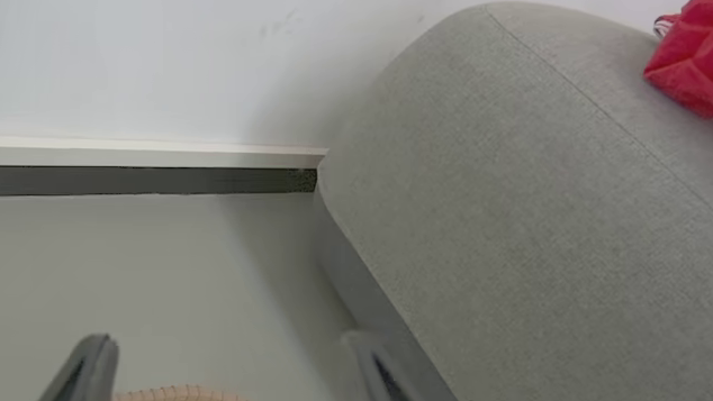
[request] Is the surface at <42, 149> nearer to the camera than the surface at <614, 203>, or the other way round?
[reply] surface at <614, 203>
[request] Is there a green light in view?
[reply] No.
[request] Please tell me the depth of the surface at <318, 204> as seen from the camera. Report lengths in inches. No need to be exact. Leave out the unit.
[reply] 24
